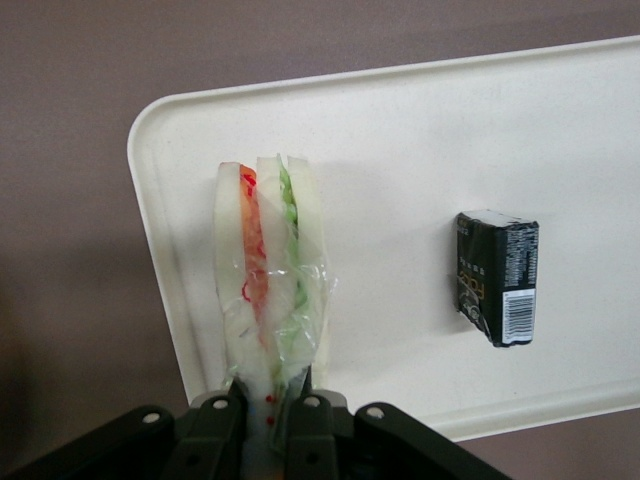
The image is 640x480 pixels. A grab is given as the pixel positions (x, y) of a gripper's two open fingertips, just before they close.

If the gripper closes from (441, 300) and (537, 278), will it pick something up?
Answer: Yes

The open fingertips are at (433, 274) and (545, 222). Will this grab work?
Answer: Yes

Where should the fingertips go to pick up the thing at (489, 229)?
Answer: [[482, 336], [494, 202]]

